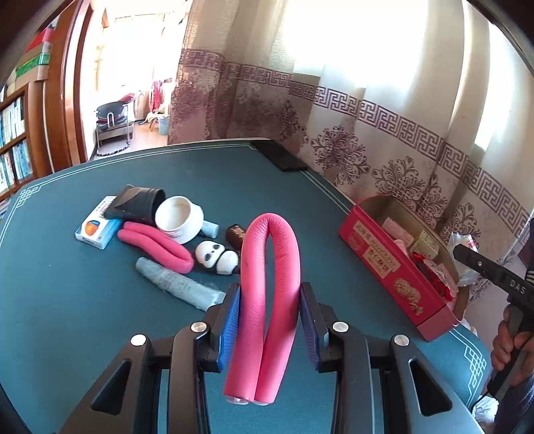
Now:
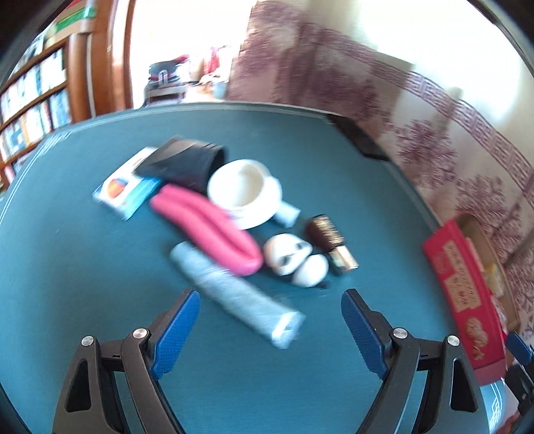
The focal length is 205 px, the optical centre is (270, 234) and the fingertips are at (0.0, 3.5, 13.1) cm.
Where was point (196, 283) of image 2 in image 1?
[153, 281]
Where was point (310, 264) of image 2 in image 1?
[225, 257]
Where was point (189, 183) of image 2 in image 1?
[142, 218]
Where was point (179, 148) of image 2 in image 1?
[132, 194]
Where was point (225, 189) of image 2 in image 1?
[165, 218]
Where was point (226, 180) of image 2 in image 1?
[165, 211]
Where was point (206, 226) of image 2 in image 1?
[155, 245]
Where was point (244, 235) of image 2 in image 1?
[180, 246]
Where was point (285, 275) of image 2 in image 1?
[210, 268]
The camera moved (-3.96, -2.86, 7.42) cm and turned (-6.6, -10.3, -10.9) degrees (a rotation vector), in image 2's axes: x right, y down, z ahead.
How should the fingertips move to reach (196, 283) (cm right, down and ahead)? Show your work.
In image 1: (153, 281)
Lens distortion: noticeable, but triangulation still works here
Without the rotation = (153, 281) rotated by (6.6, 10.3, 10.9) degrees = (195, 237)
Shift in y = 237 - 283 = -46 px
Pixels from centre = 237 - 234 = 3 px
Depth = (focal length * move down - pixels from centre * move ahead) / shift = (205 * (-2.86) - 3 * 7.42) / (-46) = (-586.3 - 22.26) / (-46) = -608.56 / (-46) = 13.2 cm
Right of the camera: about -5.1 cm
Down from the camera: about 3.4 cm
From the fingertips = (right, down, depth) - fingertips = (-5.1, 3.4, 13.2) - (0.0, 3.5, 13.1) = (-5.1, -0.1, 0.1) cm
Between the fingers? no
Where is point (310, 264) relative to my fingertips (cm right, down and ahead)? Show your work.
In image 1: (225, 257)
Lens distortion: small
Without the rotation = (225, 257) rotated by (6.6, 10.3, 10.9) degrees = (261, 228)
Shift in x = 261 - 310 = -49 px
Pixels from centre = 261 - 270 = -9 px
Depth = (focal length * move right - pixels from centre * move ahead) / shift = (205 * (-3.96) - (-9) * 7.42) / (-49) = (-811.8 - (-66.78)) / (-49) = -745.02 / (-49) = 15.2 cm
Right of the camera = (x - centre x) * depth / focal length = (310 - 270) * 15.2 / 205 = 3.0 cm
Down from the camera = (y - centre y) * depth / focal length = (264 - 234) * 15.2 / 205 = 2.2 cm
From the fingertips = (right, down, depth) - fingertips = (3.0, 2.2, 15.2) - (0.0, 3.5, 13.1) = (3.0, -1.3, 2.1) cm
Between the fingers? no
